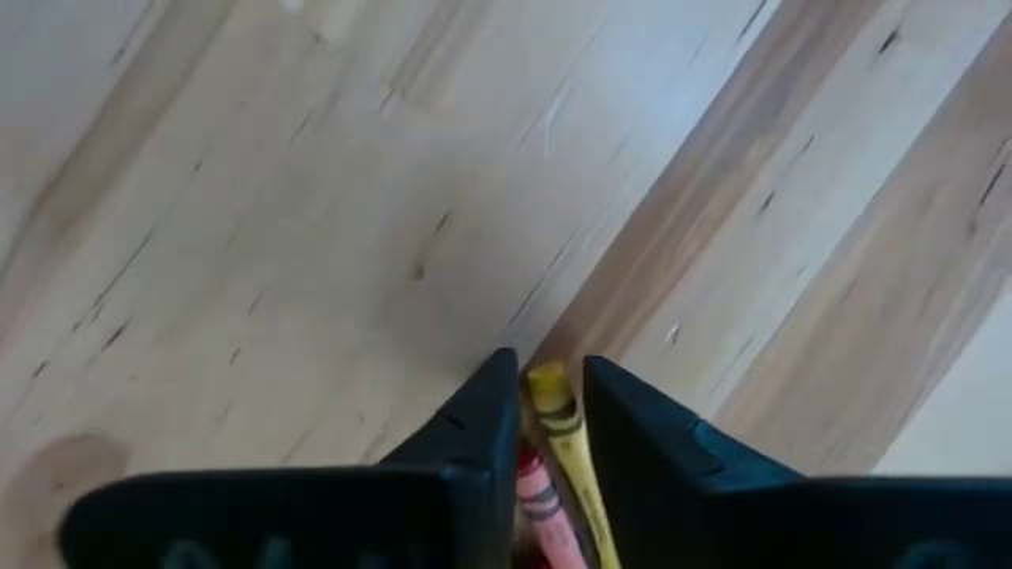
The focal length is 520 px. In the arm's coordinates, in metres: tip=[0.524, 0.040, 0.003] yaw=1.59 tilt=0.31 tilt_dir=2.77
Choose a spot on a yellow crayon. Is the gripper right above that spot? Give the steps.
Yellow crayon: at (557, 408)
Where the gripper would land: (563, 373)
Error right in the picture ~ -0.001 m
Error up in the picture ~ -0.008 m
Picture right, in the arm's axes = (cos(yaw), sin(yaw)) = (cos(1.59), sin(1.59)) = (-0.019, 1.000)
Picture up, in the arm's axes = (-sin(yaw), cos(yaw)) = (-1.000, -0.019)
Move = error right * picture right + error up * picture up = -0.001 * (-0.019, 1.000) + (-0.008) * (-1.000, -0.019) = (0.008, -0.001) m
Target = tip + move = (0.524, 0.040) + (0.008, -0.001) = (0.532, 0.039) m
Length of the move = sqrt(0.008**2 + (-0.001)**2) = 0.008 m
Lined up (within 0.02 m)? 0.008 < 0.02, so yes
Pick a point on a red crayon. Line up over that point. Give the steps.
Red crayon: at (535, 490)
Where the gripper would land: (563, 373)
Error right in the picture ~ -0.005 m
Error up in the picture ~ -0.026 m
Picture right, in the arm's axes = (cos(yaw), sin(yaw)) = (cos(1.59), sin(1.59)) = (-0.019, 1.000)
Picture up, in the arm's axes = (-sin(yaw), cos(yaw)) = (-1.000, -0.019)
Move = error right * picture right + error up * picture up = -0.005 * (-0.019, 1.000) + (-0.026) * (-1.000, -0.019) = (0.026, -0.005) m
Target = tip + move = (0.524, 0.040) + (0.026, -0.005) = (0.550, 0.035) m
Length of the move = sqrt(0.026**2 + (-0.005)**2) = 0.026 m
Lined up to begin with (within 0.02 m)? 0.026 >= 0.02, so no
